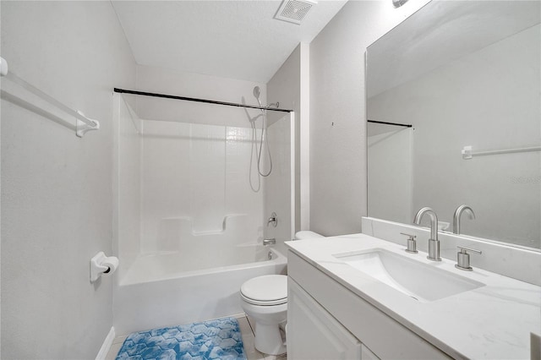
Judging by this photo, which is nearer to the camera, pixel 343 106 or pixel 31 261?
pixel 31 261

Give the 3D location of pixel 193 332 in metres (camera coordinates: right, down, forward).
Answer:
(-0.56, 1.12, 1.53)

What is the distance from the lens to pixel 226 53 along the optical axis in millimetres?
2057

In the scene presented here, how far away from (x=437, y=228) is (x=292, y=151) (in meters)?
1.30

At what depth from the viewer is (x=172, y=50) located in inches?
79.1

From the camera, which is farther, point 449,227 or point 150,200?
point 150,200

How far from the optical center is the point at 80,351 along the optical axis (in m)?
1.03

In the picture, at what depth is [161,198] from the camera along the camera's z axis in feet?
7.61

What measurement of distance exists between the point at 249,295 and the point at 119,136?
1463mm

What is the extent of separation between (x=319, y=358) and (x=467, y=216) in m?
0.78

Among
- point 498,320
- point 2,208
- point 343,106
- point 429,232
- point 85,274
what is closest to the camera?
point 498,320

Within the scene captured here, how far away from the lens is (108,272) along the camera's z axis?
3.95 ft

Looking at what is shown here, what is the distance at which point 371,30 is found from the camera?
126 cm

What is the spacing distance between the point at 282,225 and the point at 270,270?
0.46 m

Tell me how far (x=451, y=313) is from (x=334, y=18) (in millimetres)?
1852

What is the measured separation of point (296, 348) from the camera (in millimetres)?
934

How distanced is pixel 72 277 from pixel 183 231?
139 centimetres

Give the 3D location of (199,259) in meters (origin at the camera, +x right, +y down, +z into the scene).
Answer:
(-0.79, 0.89, 2.34)

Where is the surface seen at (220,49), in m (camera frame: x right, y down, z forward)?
(-0.48, -1.24, 1.99)

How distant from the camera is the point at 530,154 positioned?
668mm

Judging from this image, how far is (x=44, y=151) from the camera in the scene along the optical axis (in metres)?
0.78

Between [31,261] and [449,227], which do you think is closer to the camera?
[31,261]

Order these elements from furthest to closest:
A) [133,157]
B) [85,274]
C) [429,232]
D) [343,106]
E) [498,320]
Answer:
[133,157] → [343,106] → [85,274] → [429,232] → [498,320]
